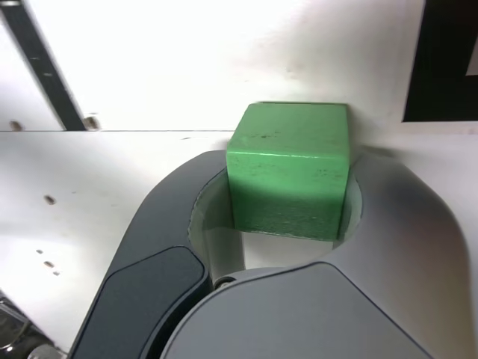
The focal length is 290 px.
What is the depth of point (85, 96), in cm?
16.1
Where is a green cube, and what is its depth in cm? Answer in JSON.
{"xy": [287, 149], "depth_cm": 9.6}
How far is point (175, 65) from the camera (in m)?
0.14
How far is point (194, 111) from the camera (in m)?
0.15
